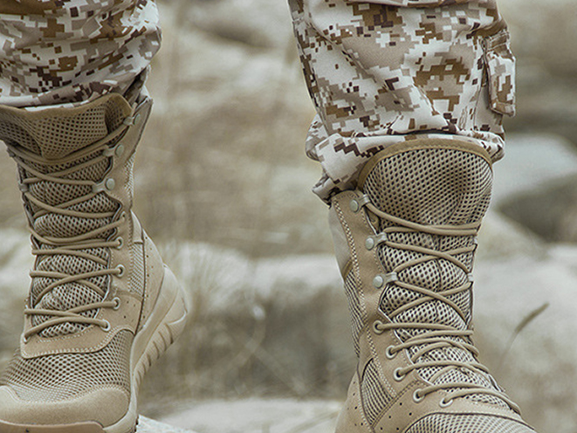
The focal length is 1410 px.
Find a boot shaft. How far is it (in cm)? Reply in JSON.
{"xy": [414, 267], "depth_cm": 105.3}
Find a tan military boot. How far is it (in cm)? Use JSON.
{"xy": [430, 353], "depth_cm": 105.2}
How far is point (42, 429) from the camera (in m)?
1.15
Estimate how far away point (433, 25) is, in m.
1.01
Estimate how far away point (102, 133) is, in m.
1.19
